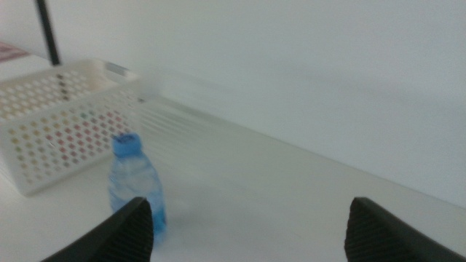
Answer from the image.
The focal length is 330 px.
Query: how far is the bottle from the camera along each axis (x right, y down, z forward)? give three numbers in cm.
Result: (-12.1, 5.8, 40.1)
